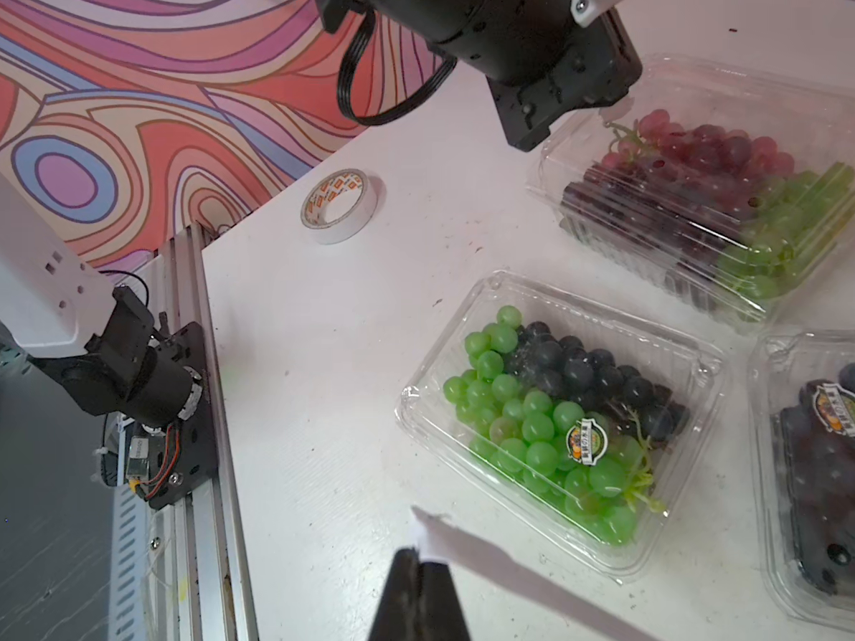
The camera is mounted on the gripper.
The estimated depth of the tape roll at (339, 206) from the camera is 57 cm.
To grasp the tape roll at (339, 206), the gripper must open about 9 cm.
